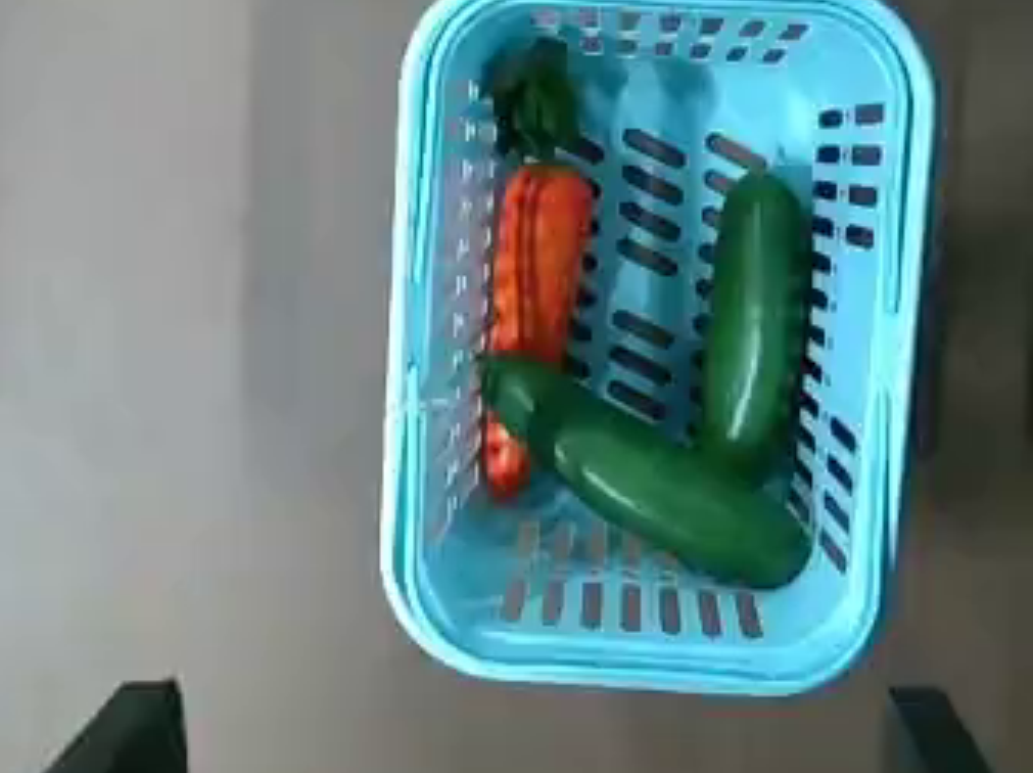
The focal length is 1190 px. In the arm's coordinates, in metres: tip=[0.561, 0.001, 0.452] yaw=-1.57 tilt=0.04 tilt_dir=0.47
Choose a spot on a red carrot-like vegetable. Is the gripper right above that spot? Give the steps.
Red carrot-like vegetable: at (537, 289)
Where the gripper would land: (610, 318)
Offset right in the picture ≈ -0.034 m
Offset up in the picture ≈ 0.019 m
Picture right, in the arm's axes = (cos(yaw), sin(yaw)) = (cos(-1.57), sin(-1.57)) = (0.001, -1.000)
Picture up, in the arm's axes = (-sin(yaw), cos(yaw)) = (1.000, 0.001)
Move = offset right × picture right + offset up × picture up = -0.034 × (0.001, -1.000) + 0.019 × (1.000, 0.001) = (0.019, 0.034) m
New position = tip + move = (0.561, 0.001) + (0.019, 0.034) = (0.580, 0.035) m
Length of the move = √(0.019² + 0.034²) = 0.039 m
Lined up (within 0.02 m)? 0.039 ≥ 0.02, so no
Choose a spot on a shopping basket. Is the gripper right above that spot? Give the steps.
Shopping basket: at (862, 400)
Where the gripper would land: (610, 318)
Offset right in the picture ≈ 0.103 m
Offset up in the picture ≈ -0.020 m
Picture right, in the arm's axes = (cos(yaw), sin(yaw)) = (cos(-1.57), sin(-1.57)) = (0.001, -1.000)
Picture up, in the arm's axes = (-sin(yaw), cos(yaw)) = (1.000, 0.001)
Move = offset right × picture right + offset up × picture up = 0.103 × (0.001, -1.000) + (-0.020) × (1.000, 0.001) = (-0.020, -0.103) m
New position = tip + move = (0.561, 0.001) + (-0.020, -0.103) = (0.541, -0.102) m
Length of the move = √((-0.020)² + (-0.103)²) = 0.105 m
Lined up (within 0.02 m)? 0.105 ≥ 0.02, so no
